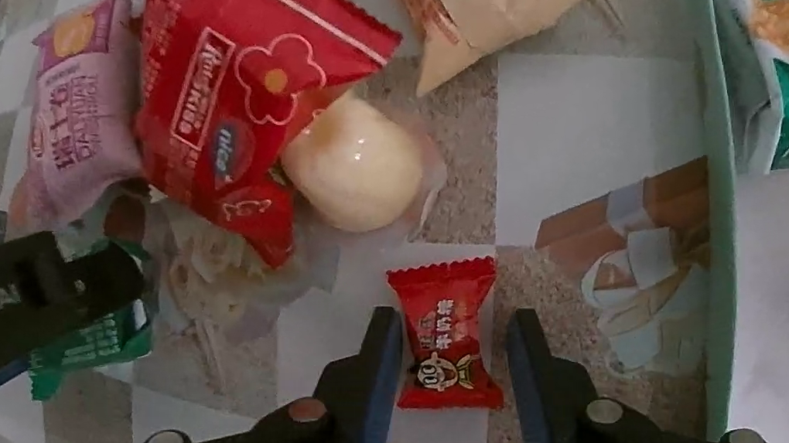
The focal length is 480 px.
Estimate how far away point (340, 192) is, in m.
0.116
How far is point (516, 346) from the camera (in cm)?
10.9
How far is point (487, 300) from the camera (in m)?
0.131
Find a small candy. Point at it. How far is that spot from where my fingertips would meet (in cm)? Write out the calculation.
Where the fingertips would meet: at (453, 326), depth ≈ 12.9 cm
Small candy: at (439, 298), depth ≈ 12.2 cm
Ahead = object depth - fingertip depth = 12.2 - 12.9 = -0.7 cm
Right of the fingertips ≈ -0.4 cm
Down from the fingertips ≈ -1.0 cm
Distance = sqrt(ahead^2 + right^2 + down^2) = sqrt((-0.7)^2 + (-0.4)^2 + (-1.0)^2) = 1.3 cm
